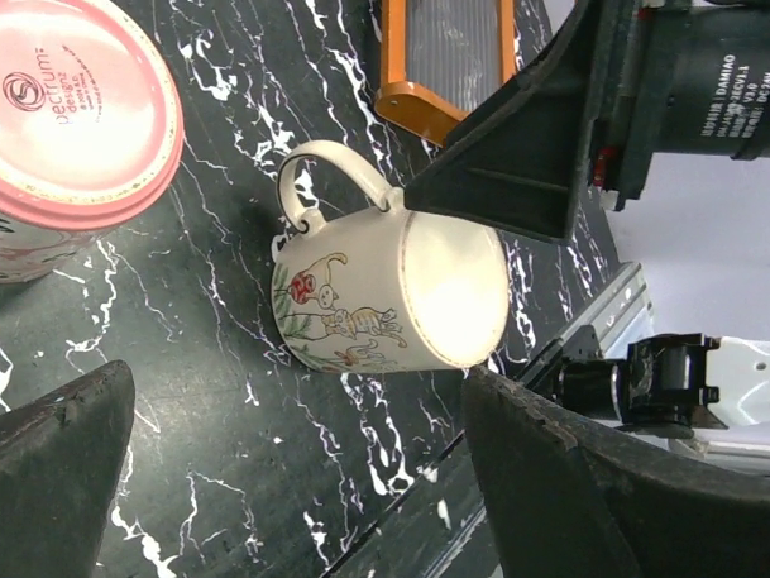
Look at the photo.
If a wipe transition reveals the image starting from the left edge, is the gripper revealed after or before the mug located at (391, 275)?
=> Before
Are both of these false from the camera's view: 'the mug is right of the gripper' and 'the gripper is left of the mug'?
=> No
